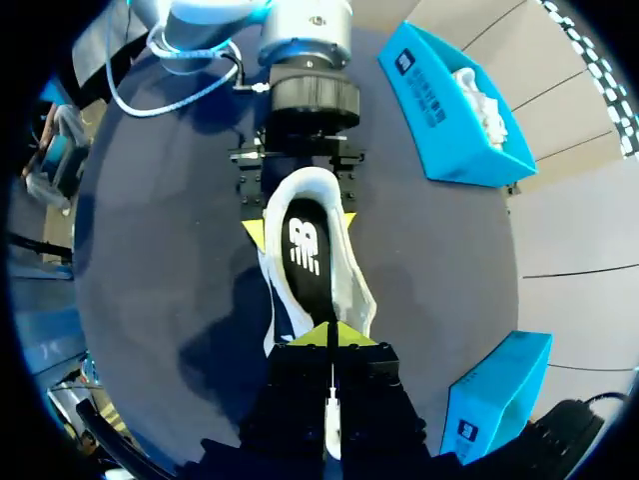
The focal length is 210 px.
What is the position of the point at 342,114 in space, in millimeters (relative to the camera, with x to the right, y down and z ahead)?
(6, -86, 119)

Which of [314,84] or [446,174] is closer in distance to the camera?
[314,84]

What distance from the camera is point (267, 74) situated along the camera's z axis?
27.0 cm

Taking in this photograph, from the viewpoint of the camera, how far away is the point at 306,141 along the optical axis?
0.177 meters

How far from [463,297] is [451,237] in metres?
0.117

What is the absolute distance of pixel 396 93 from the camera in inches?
13.65

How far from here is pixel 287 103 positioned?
0.356ft

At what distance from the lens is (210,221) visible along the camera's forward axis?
22.5 centimetres

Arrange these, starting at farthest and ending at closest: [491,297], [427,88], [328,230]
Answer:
[491,297]
[427,88]
[328,230]

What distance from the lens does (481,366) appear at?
12.78 inches

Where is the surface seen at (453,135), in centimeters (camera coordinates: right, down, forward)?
(18.7, -17.2, 25.7)

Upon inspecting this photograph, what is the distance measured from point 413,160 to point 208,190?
330 millimetres

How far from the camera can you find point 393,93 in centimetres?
35.2

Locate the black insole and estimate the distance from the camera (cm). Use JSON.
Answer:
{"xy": [305, 251], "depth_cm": 21.7}

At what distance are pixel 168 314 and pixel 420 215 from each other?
395 mm

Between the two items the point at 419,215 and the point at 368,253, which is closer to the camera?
the point at 368,253

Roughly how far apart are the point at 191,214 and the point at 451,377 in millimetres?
520

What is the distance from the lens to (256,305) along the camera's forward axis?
0.231m
